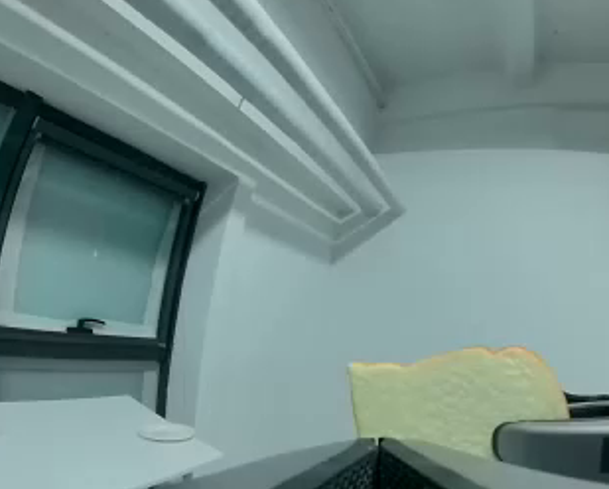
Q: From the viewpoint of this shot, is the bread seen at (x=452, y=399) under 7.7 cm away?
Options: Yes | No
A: No
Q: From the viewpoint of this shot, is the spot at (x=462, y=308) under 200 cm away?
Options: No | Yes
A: Yes
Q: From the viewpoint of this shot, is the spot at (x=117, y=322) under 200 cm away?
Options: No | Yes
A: Yes
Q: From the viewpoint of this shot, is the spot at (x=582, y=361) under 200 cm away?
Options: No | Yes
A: Yes
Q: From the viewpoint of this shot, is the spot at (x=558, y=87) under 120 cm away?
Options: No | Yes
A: No
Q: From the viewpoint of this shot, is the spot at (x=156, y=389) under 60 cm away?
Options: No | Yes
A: No
